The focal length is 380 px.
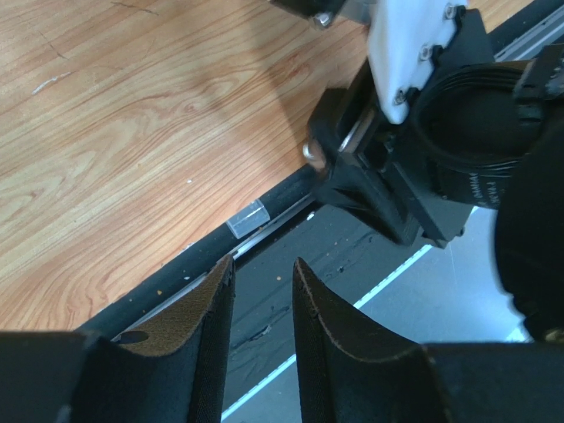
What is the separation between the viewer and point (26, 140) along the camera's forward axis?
167 millimetres

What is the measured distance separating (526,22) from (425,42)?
249 millimetres

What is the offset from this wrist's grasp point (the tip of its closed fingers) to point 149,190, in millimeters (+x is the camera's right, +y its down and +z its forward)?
(-66, -32, 59)

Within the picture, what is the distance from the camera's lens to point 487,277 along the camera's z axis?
472 millimetres

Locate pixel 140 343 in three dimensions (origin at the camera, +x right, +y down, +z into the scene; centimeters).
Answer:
(-2.5, 2.4, 6.7)

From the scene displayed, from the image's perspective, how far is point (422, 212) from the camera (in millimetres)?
174

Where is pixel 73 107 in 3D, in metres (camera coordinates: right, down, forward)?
(-0.097, -0.048, 0.172)

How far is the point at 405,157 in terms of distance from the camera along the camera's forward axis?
155mm

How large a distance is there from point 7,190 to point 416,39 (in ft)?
0.615

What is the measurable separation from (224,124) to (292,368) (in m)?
0.232

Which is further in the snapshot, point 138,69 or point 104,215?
point 104,215

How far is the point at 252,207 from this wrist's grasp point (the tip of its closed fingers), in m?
0.106

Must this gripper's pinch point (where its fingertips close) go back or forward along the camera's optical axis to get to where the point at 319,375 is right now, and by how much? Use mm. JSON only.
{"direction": "back", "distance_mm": 77}

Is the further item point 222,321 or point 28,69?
point 28,69

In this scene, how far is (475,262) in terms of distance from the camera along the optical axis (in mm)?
439

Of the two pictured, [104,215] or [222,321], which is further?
[104,215]

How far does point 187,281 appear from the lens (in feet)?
0.846

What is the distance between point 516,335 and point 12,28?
28.65 inches

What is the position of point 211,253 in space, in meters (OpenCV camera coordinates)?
(-0.047, 0.028, 0.255)

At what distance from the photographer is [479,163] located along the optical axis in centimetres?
14.1

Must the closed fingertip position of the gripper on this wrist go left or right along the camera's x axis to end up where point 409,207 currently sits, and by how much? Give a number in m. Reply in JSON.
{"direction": "right", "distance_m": 0.065}

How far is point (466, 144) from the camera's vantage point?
0.147 meters

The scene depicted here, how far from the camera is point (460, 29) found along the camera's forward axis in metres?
0.154

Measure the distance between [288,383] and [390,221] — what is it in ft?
0.739

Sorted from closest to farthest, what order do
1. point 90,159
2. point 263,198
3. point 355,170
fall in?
point 355,170 < point 90,159 < point 263,198

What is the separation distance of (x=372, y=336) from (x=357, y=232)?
24.0cm

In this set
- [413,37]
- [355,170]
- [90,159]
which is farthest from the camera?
[90,159]
